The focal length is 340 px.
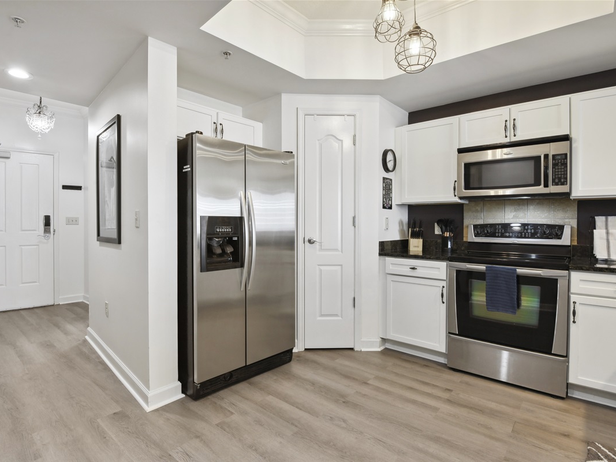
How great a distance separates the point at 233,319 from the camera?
100 inches

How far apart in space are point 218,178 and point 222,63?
0.96 metres

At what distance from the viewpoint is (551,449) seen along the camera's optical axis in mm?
1936

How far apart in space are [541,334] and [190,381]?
101 inches

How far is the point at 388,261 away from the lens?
133 inches

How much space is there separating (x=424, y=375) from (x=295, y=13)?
3152 mm

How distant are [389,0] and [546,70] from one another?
71.9 inches

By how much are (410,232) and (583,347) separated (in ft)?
5.71

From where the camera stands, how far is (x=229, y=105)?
3575 millimetres

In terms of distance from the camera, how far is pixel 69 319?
4.18 meters

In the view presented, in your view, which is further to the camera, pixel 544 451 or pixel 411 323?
pixel 411 323

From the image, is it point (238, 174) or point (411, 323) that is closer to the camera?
point (238, 174)

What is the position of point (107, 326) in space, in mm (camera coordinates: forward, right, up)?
(2994, -1797, -855)

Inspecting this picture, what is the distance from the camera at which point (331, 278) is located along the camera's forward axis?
11.1 ft

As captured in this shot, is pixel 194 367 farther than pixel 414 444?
Yes

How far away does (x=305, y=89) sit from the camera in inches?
128

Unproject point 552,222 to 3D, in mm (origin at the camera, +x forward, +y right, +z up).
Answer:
(3042, 2099, 77)

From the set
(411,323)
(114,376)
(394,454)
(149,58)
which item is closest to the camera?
(394,454)

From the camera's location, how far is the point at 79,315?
4.41 m

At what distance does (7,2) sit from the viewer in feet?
6.03

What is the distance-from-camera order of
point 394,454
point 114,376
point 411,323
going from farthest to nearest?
point 411,323
point 114,376
point 394,454

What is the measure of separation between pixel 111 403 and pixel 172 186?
1.55m

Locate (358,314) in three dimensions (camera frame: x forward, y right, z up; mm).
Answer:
(3376, 490, -816)
